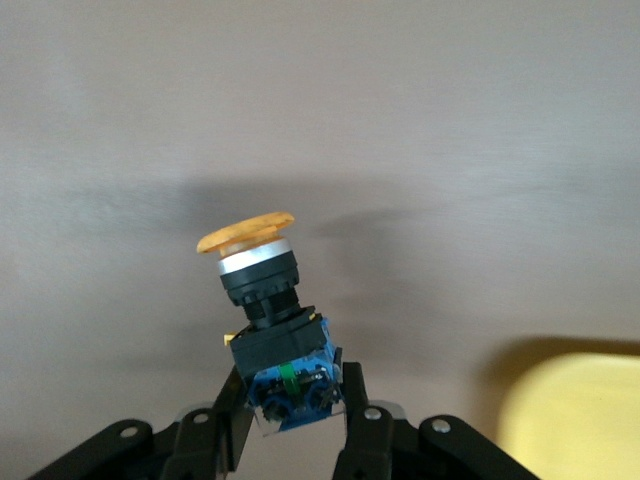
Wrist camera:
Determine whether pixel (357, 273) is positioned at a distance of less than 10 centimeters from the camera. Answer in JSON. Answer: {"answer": false}
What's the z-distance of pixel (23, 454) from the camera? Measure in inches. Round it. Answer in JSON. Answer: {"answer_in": 10}
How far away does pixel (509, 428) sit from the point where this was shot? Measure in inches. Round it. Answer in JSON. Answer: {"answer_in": 8}
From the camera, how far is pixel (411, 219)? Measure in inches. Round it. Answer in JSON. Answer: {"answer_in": 8}
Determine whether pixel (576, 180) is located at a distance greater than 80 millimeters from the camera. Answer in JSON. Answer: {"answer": true}
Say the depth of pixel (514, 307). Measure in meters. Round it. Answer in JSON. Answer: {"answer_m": 0.20}
